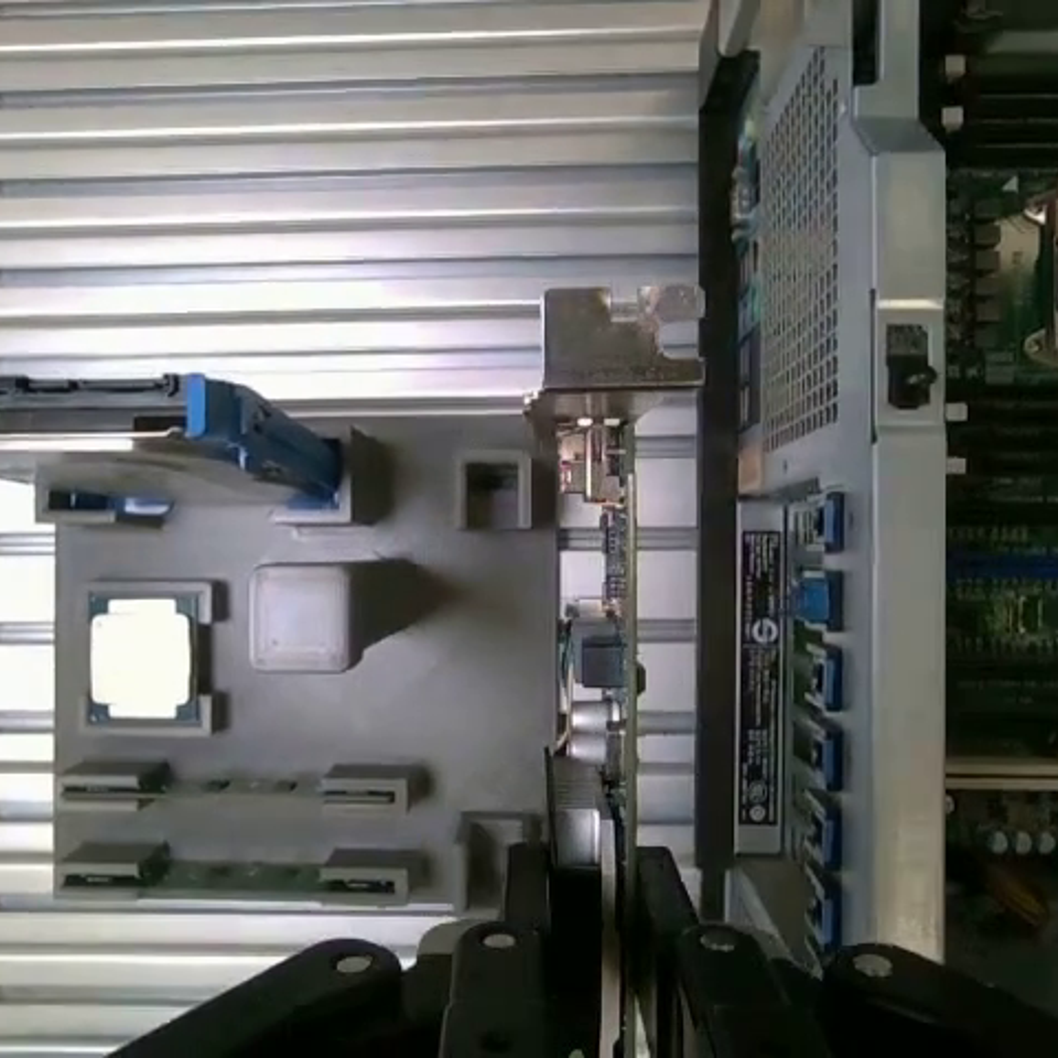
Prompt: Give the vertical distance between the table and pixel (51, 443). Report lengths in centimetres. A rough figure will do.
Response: 15 centimetres

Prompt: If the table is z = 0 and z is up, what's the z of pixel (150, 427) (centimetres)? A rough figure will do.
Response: 16 centimetres

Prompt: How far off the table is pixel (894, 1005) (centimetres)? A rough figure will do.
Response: 28 centimetres

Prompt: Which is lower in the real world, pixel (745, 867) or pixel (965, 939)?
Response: pixel (745, 867)

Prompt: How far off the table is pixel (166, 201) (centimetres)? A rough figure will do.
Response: 0 centimetres

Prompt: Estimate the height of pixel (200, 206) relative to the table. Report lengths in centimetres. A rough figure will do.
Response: 0 centimetres

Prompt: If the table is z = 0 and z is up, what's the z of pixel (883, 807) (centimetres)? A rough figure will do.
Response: 17 centimetres

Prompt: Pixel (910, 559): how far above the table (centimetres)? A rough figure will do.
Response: 17 centimetres

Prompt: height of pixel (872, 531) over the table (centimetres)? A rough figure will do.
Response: 17 centimetres

